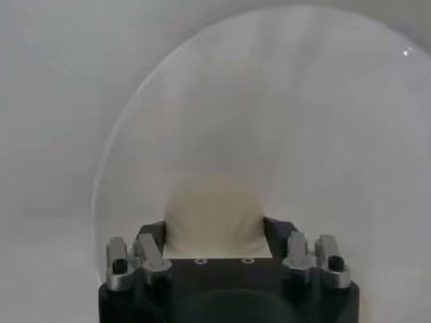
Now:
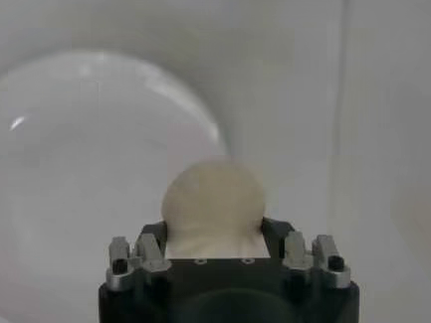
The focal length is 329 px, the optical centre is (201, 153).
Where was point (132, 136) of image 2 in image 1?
[345, 136]
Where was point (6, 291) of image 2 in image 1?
out of view
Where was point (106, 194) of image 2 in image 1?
[302, 218]
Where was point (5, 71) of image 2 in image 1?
[182, 38]
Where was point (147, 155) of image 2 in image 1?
[363, 165]
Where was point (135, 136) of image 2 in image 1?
[349, 137]
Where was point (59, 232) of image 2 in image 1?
hidden
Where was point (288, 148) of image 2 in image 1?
out of view
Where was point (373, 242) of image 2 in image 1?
out of view
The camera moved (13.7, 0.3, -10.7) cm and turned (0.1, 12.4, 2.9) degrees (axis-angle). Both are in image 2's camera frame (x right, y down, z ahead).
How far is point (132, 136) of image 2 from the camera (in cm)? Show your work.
In image 1: (345, 136)
Lens distortion: small
Corrected for the turn = (345, 136) rotated by (-0.1, -12.4, -2.9) degrees = (265, 133)
Disparity in x = 265 - 132 = 133 px
Pixels from centre = 265 - 201 = 64 px
Depth = (focal length * move right - pixels from centre * move ahead) / disparity = (329 * 13.7 - 64 * (-10.7)) / 133 = (4507.3 - (-684.8)) / 133 = 5192.1 / 133 = 39.0 cm
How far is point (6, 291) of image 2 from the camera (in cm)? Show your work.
In image 1: out of view, so can't triangulate
Depth: about 34.7 cm
